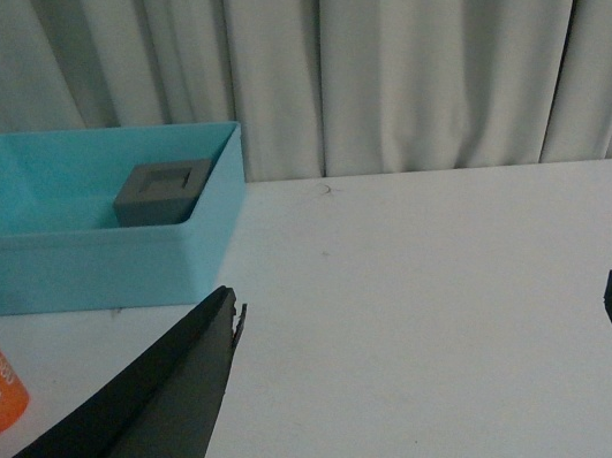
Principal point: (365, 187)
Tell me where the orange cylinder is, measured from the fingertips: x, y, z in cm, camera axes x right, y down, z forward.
(-28.1, 13.5, 25.4)
